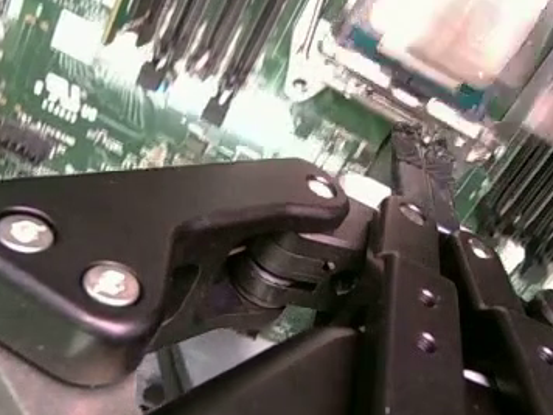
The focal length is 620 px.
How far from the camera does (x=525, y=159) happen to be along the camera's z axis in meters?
0.194

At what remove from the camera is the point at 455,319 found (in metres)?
0.090

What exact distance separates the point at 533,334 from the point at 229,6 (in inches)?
5.21

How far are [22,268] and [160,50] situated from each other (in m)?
0.125

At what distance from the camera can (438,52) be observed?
0.177 meters

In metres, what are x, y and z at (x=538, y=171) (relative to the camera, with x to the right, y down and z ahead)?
(0.086, -0.012, 0.195)

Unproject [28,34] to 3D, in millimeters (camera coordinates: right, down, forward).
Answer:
(-75, -53, 200)

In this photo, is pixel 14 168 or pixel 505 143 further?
pixel 14 168

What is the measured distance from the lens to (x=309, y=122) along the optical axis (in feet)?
0.658

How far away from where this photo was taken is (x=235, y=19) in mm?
186

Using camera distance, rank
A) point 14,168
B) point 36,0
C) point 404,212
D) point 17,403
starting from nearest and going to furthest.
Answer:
point 17,403 → point 404,212 → point 36,0 → point 14,168

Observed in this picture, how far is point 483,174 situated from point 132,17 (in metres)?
0.118

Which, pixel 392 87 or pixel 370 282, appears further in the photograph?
pixel 392 87

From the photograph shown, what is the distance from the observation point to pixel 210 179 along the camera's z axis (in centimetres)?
10.2

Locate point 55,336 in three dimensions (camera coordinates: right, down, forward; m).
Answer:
(-0.023, 0.014, 0.069)

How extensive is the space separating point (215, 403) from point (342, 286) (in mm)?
52

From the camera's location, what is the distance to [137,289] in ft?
0.244

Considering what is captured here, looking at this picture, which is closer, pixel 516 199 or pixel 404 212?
pixel 404 212

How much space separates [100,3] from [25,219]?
134mm

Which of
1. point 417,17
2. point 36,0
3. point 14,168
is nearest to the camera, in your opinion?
point 417,17

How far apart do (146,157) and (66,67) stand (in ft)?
0.121

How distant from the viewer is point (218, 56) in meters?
0.190

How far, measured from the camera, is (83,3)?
0.193m
